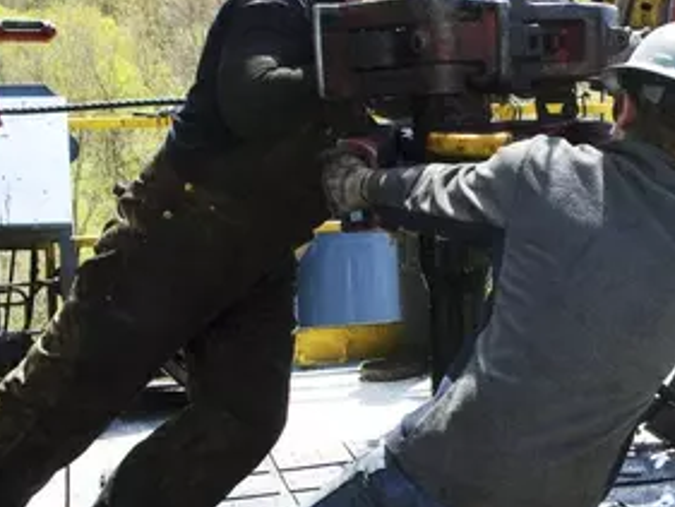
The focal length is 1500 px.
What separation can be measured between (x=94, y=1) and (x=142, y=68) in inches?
579

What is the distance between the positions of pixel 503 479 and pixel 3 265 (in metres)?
21.2

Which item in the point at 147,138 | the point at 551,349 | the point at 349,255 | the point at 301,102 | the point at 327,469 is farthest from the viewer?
the point at 147,138

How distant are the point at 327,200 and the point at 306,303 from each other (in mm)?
3773

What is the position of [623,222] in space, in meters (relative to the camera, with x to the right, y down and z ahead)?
(0.56, -0.06, 2.92)

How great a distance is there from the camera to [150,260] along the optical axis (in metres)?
3.96

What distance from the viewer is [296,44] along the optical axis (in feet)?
12.4

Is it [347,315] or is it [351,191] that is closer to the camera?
[351,191]

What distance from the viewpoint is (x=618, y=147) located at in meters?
3.02

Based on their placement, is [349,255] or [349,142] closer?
[349,142]

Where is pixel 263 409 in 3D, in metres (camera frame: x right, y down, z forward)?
(-0.20, 0.43, 4.10)

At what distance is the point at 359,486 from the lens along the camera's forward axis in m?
3.11

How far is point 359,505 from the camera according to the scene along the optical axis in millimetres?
3099

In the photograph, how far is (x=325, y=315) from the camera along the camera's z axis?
729 centimetres

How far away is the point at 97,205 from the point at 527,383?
25.0 m

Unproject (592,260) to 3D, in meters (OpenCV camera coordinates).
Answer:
(0.50, 0.01, 2.91)

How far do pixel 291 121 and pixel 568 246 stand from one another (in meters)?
0.96

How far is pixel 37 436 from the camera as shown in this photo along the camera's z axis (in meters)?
4.15

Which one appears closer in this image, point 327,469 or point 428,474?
point 428,474

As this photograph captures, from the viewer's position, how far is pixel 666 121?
3.02 m

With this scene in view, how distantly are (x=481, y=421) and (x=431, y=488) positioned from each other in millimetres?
186

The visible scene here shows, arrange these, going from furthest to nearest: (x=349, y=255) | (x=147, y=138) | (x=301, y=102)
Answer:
(x=147, y=138) > (x=349, y=255) > (x=301, y=102)

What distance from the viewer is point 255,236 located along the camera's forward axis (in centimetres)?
392
